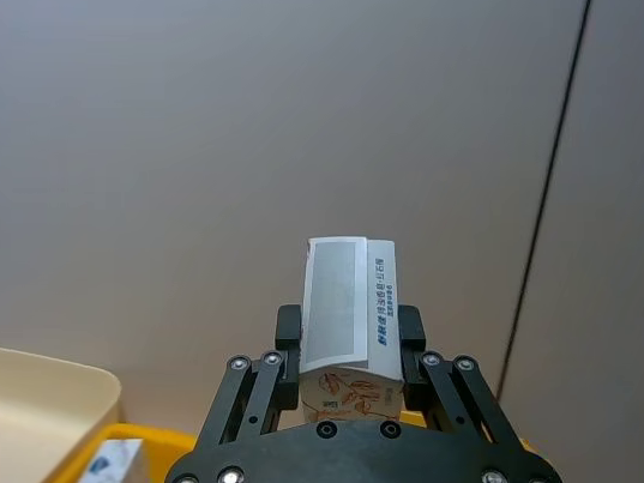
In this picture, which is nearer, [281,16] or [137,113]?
[281,16]

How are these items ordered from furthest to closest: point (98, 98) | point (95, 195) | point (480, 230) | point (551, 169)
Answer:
1. point (95, 195)
2. point (98, 98)
3. point (480, 230)
4. point (551, 169)

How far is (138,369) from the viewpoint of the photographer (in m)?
0.532

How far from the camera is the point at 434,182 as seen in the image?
40.7cm

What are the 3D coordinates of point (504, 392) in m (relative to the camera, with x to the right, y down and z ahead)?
(0.176, 0.146, 0.457)

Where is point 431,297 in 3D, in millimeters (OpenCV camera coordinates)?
(101, 52, 440)

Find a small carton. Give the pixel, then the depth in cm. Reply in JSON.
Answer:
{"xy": [348, 313], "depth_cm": 16.0}

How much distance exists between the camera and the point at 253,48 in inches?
15.75

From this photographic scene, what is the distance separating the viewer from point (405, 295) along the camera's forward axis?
0.444m

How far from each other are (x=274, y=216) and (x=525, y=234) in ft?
0.737

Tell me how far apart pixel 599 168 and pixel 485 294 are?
14.1cm

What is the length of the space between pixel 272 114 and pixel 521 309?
0.931 ft

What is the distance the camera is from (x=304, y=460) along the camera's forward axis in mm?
115

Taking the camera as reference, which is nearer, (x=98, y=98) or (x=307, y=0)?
(x=307, y=0)

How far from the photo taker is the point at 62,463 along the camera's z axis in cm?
41.2

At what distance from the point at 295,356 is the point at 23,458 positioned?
20.12 inches

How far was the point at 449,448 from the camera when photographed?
4.75 inches

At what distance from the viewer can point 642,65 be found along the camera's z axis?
0.347 meters
